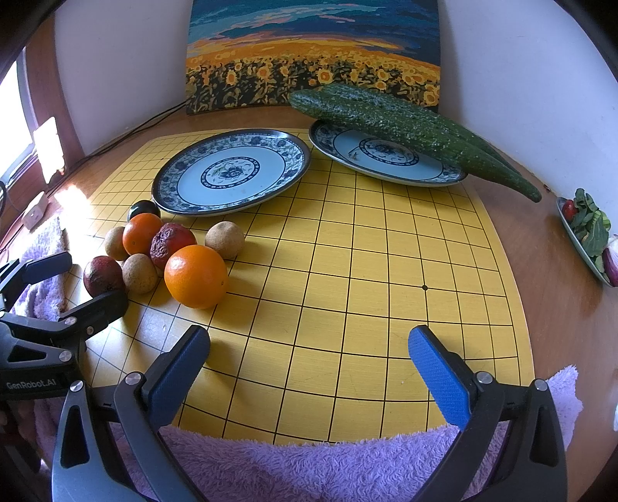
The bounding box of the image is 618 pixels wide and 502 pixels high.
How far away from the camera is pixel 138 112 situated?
370 millimetres

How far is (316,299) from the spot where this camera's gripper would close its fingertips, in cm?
1.5

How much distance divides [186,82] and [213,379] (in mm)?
518

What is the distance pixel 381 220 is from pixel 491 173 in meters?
0.127

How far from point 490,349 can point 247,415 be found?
0.461ft

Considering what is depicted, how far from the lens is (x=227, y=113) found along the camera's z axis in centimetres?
35.6

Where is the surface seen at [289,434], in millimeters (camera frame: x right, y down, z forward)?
(-9, 79, 86)

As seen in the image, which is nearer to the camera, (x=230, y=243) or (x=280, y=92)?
(x=230, y=243)

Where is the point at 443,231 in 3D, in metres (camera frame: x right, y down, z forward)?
(0.104, -0.021, 0.164)

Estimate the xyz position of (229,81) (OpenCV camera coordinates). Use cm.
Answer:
(-15.2, -33.7, 33.8)

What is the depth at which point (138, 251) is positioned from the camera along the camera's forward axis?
0.412 ft

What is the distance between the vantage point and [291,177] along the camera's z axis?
0.614ft

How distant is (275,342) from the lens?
0.114 meters

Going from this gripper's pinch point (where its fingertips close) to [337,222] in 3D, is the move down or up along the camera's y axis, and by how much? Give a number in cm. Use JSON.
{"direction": "up", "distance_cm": 6.3}

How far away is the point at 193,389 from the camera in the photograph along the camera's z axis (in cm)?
9.6

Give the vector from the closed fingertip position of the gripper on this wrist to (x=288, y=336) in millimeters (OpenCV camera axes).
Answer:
(-12, 3, -13)

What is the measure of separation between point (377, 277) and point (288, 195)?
0.096 metres

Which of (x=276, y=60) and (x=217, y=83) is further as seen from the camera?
(x=217, y=83)

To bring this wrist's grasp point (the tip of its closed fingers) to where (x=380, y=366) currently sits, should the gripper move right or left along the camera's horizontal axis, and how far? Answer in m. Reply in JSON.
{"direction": "right", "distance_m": 0.034}

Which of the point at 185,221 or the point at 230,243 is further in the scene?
the point at 185,221

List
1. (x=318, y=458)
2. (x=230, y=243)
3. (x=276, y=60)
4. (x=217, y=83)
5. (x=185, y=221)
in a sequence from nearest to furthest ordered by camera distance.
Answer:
1. (x=318, y=458)
2. (x=230, y=243)
3. (x=185, y=221)
4. (x=276, y=60)
5. (x=217, y=83)

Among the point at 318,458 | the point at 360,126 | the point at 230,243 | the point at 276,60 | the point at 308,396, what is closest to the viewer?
the point at 318,458

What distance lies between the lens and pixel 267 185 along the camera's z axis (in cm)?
18.7

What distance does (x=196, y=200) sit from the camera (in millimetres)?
177

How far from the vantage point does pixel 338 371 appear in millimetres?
105

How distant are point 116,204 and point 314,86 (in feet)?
1.201

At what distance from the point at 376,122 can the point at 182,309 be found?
0.230m
